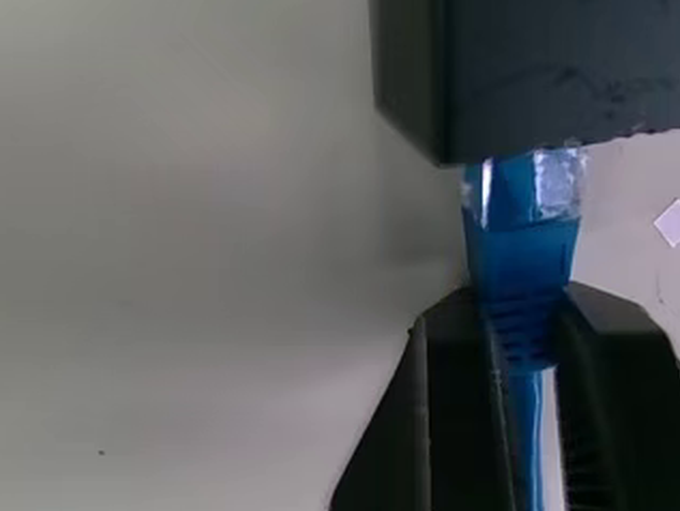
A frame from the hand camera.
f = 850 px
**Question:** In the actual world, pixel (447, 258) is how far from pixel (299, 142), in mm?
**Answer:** roughly 23 millimetres

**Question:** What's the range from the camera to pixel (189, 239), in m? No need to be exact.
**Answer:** About 0.09 metres.

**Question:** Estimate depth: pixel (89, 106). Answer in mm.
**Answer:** The camera is 78 millimetres from pixel (89, 106).

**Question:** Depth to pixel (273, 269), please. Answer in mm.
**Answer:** Its depth is about 90 millimetres.

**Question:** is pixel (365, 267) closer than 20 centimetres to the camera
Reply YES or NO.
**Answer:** YES.

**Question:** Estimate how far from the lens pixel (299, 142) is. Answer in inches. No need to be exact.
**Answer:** About 3 inches.

